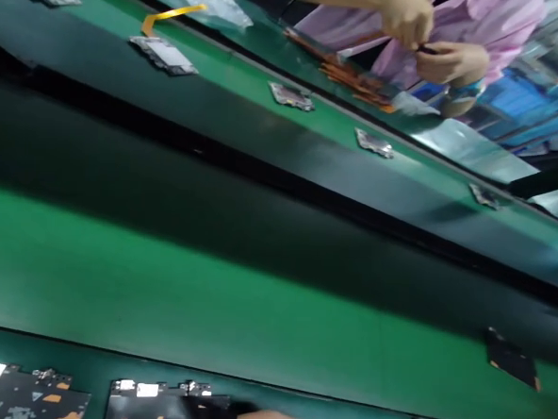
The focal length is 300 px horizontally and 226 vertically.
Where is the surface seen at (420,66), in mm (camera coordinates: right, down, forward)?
(249, -364, 819)

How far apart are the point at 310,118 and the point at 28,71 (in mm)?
442

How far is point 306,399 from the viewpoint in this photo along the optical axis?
0.811 ft

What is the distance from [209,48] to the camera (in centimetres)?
54.6

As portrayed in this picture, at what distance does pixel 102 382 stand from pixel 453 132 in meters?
1.12

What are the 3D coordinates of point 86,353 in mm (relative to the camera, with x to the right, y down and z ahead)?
(-127, 131, 160)

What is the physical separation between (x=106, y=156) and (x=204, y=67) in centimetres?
31.2

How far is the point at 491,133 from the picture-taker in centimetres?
345.9

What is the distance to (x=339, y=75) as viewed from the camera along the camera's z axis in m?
0.78

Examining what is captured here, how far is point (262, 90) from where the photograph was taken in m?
0.58

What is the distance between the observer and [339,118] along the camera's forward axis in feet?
2.22

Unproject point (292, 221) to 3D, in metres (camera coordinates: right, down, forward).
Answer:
(0.013, 0.022, 0.415)

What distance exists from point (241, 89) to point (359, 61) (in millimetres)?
551

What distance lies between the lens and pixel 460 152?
94.9cm

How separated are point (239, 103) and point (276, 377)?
1.599ft

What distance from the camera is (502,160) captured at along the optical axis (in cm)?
111.3

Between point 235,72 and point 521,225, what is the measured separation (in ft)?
2.52

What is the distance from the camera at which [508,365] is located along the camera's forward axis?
1.657ft
